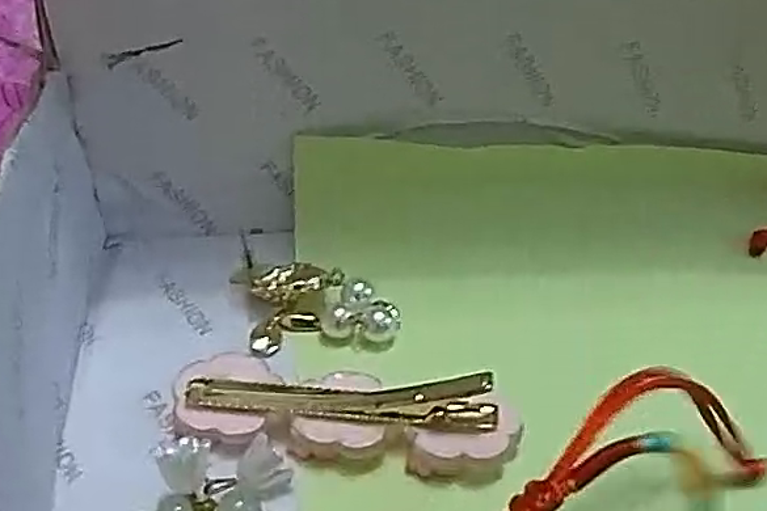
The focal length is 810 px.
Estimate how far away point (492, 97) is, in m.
0.17
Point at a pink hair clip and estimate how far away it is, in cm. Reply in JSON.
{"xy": [456, 426], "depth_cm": 14.8}
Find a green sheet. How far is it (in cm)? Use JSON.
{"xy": [543, 266], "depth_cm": 18.5}
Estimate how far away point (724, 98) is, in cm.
17.5
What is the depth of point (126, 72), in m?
0.15
